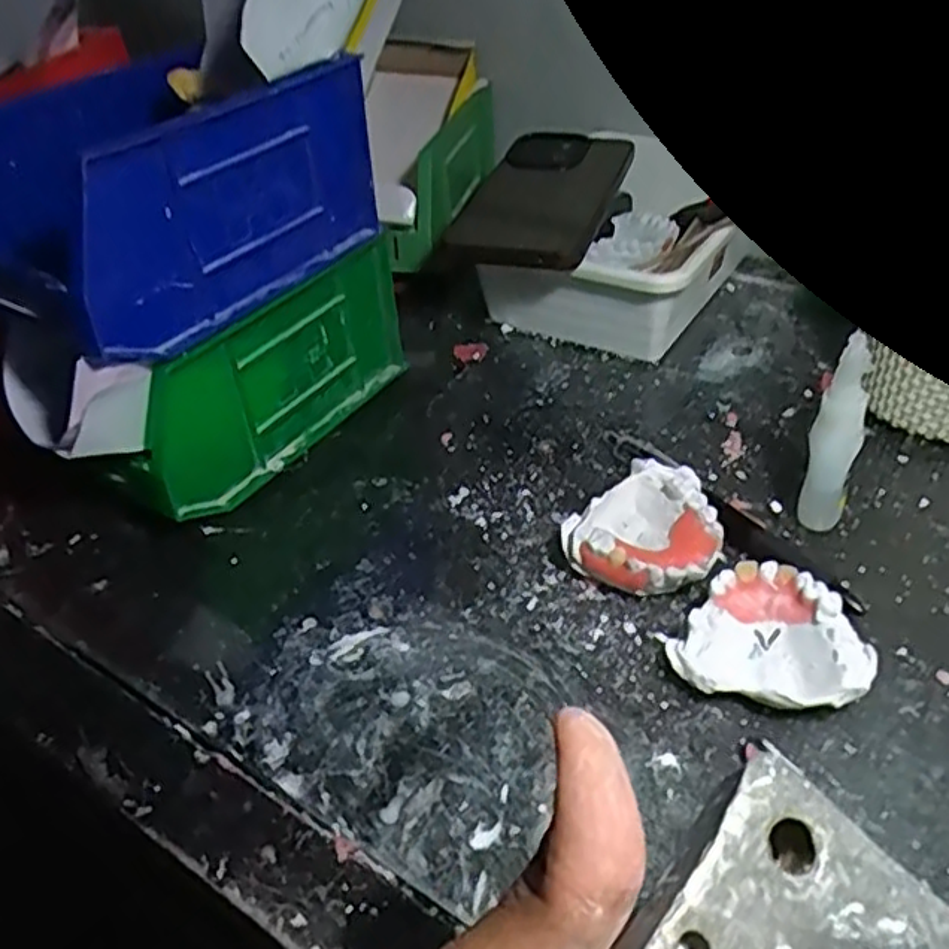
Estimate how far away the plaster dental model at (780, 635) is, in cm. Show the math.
Edges: (656, 635), (875, 678)
Physical span ~ 8.1 cm
Span in pixels = sqrt((875 - 656)**2 + (678 - 635)**2) = 223 px
Focal length ~ 850 px
Depth = focal length * physical span / span in pixels = 850 * 8.1 / 223 = 30.9 cm
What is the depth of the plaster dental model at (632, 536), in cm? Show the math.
Edges: (559, 531), (723, 531)
Physical span ~ 6.9 cm
Span in pixels = 723 - 559 = 164 px
Depth = focal length * physical span / span in pixels = 850 * 6.9 / 164 = 35.8 cm
